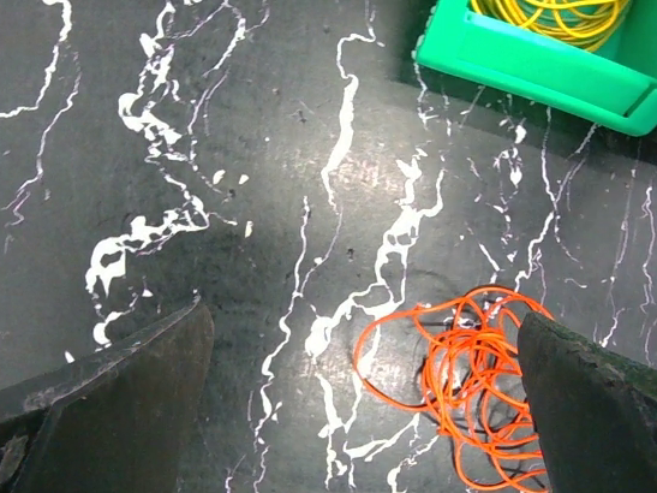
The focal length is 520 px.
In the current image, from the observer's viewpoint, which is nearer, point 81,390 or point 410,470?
point 81,390

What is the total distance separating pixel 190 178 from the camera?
0.25 metres

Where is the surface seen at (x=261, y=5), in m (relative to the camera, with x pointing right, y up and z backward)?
(-0.031, 0.114, -0.250)

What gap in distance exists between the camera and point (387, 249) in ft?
0.86

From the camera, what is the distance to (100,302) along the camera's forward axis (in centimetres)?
25.2

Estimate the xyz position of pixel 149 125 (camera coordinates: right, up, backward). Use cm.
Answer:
(-8.3, 5.6, -24.9)

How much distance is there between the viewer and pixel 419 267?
0.26 m

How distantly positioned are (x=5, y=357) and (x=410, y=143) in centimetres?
21.7

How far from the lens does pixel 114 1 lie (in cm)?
24.4

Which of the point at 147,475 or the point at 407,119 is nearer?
the point at 147,475

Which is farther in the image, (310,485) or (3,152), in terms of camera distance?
(310,485)

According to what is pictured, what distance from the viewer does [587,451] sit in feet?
0.32

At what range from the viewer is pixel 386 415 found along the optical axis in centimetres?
26.8

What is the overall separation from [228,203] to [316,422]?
0.387ft

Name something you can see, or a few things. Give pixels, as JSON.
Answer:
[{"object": "cables", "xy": [471, 398]}]

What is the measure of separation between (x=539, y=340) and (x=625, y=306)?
18.9cm

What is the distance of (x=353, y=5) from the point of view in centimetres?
25.3

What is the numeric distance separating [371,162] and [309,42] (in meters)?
0.07
